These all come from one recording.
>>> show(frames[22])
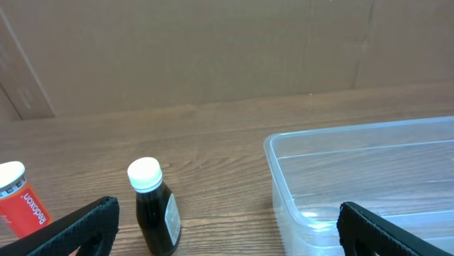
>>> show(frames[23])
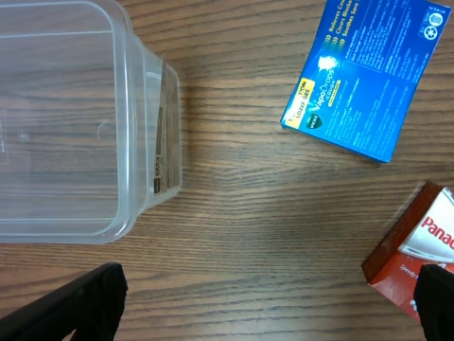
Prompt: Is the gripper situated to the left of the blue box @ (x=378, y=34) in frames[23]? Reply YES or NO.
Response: YES

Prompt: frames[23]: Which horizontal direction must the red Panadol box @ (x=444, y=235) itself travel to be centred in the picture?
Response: left

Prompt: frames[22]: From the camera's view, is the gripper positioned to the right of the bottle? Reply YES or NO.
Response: YES

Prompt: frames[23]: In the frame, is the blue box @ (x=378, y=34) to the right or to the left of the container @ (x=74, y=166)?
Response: right

